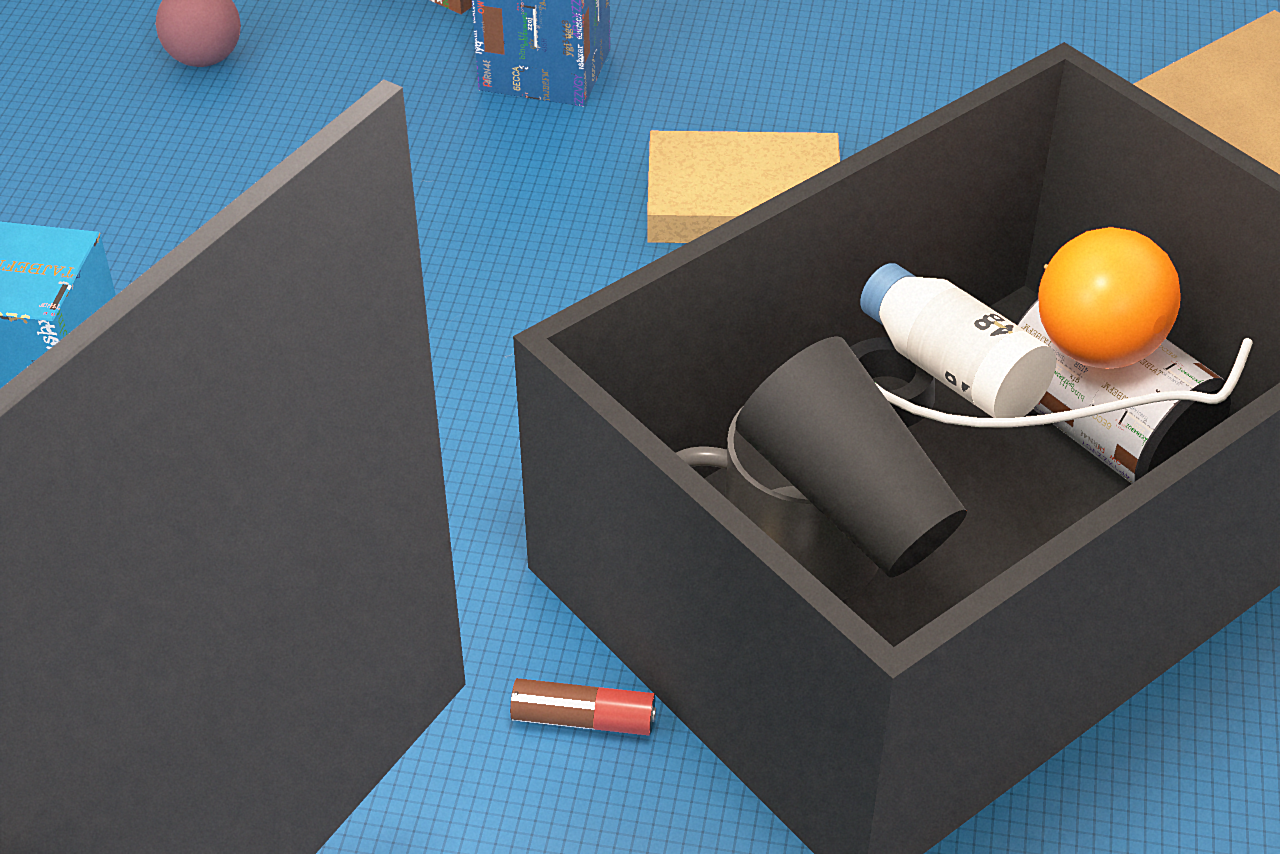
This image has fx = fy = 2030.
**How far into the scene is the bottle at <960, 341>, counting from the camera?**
39 inches

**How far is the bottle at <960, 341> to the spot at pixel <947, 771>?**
8 inches

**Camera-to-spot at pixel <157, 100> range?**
54 inches

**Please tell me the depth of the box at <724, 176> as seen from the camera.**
50 inches

